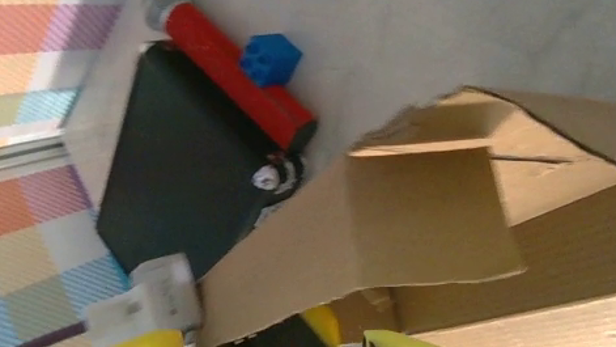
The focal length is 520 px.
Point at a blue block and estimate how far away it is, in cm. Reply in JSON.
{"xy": [270, 56], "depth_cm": 42.7}
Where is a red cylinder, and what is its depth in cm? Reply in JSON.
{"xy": [230, 63], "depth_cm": 46.5}
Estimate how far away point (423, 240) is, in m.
0.134
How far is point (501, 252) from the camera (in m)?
0.136
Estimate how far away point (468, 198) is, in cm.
13.9
